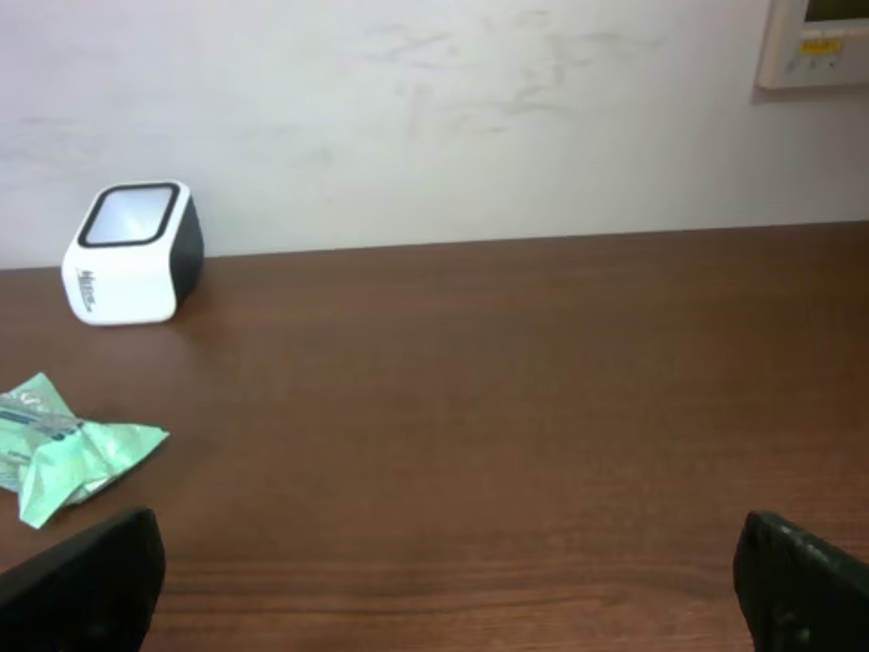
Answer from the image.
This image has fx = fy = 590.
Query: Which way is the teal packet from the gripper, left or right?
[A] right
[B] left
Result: B
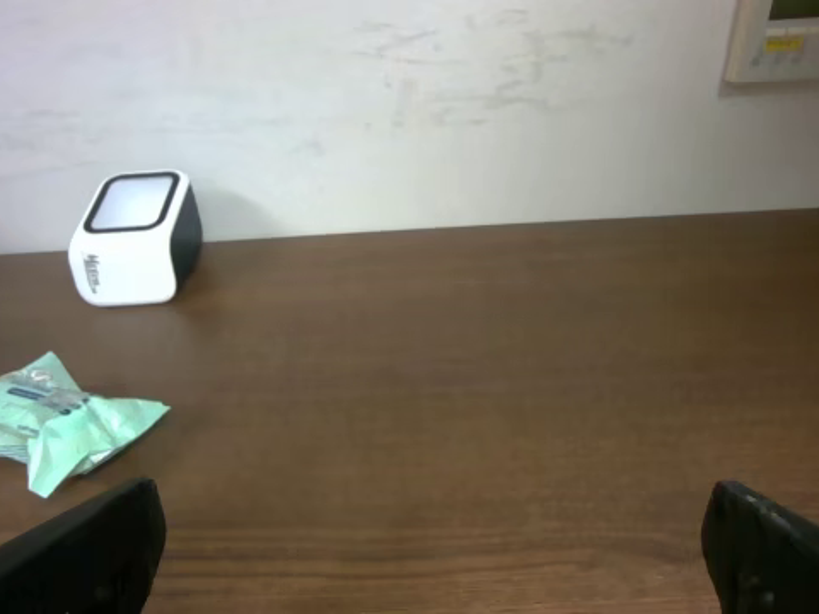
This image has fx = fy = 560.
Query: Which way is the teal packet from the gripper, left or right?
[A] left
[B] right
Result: A
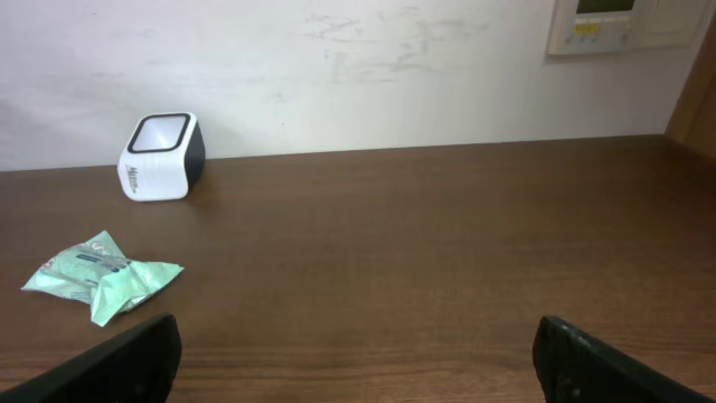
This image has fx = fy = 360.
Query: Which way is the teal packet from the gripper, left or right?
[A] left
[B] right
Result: A
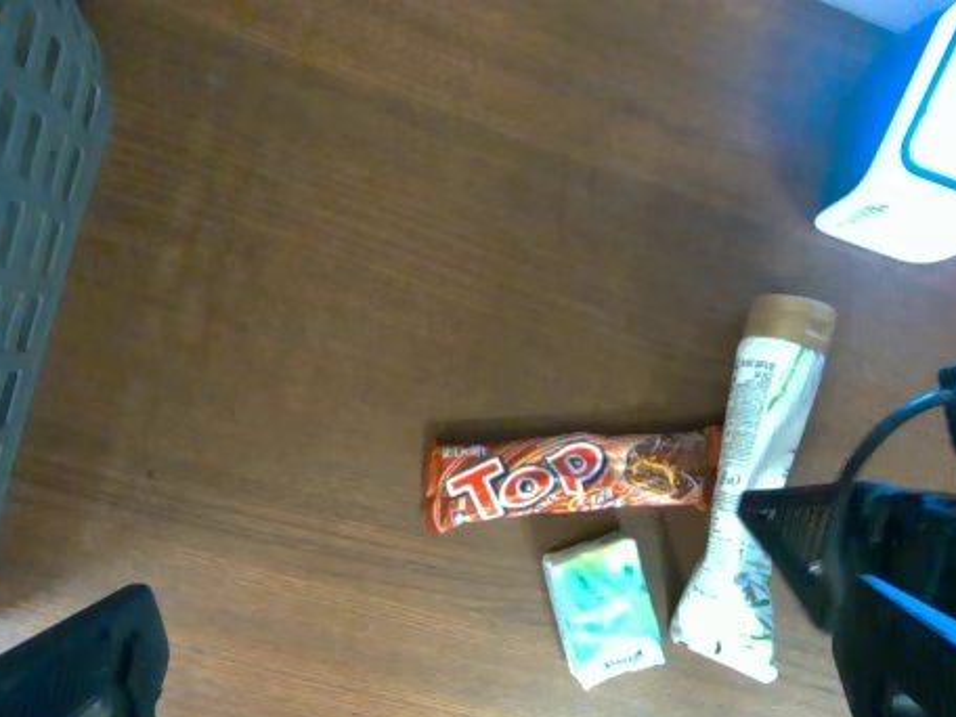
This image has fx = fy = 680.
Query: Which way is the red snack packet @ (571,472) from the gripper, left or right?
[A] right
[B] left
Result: A
